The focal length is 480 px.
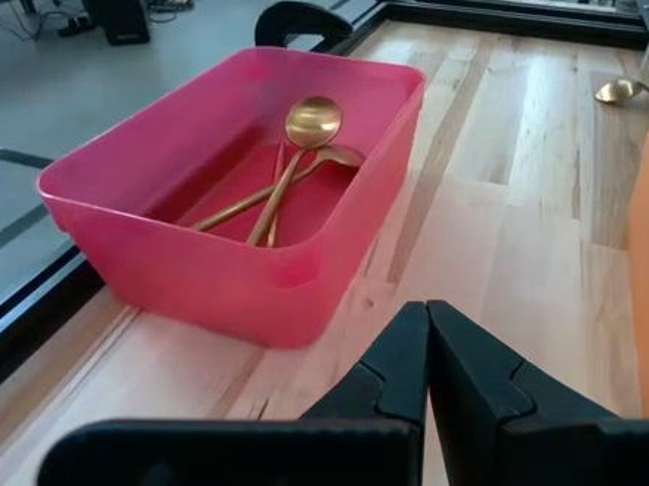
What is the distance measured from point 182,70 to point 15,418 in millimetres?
2879

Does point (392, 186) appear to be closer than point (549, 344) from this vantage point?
No

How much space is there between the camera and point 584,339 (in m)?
0.209

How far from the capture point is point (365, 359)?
74 millimetres

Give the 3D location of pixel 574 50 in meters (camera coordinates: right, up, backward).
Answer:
(0.279, 0.215, -0.501)

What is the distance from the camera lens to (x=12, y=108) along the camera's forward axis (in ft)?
8.158

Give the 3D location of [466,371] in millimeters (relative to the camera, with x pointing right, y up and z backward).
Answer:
(21, -19, -70)

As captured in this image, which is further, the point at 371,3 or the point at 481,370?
the point at 371,3

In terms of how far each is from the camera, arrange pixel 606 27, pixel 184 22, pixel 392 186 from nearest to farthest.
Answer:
pixel 392 186
pixel 606 27
pixel 184 22

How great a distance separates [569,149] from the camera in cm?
33.9

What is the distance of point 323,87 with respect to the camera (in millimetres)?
323

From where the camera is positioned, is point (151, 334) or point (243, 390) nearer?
point (243, 390)

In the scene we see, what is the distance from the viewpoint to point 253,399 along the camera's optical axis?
199 mm

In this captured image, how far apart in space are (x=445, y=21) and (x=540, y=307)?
1.514 ft

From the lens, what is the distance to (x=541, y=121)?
374 mm

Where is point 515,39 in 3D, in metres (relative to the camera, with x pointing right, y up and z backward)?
(0.221, 0.237, -0.530)

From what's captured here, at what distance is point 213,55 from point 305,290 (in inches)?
121.63

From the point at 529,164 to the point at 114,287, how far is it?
0.885ft

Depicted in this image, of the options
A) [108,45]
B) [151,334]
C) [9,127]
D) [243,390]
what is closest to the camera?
[243,390]

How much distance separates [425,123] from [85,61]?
10.262ft

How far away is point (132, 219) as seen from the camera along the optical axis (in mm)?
185

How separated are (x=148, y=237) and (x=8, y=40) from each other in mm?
3826

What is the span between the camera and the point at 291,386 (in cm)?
20.3
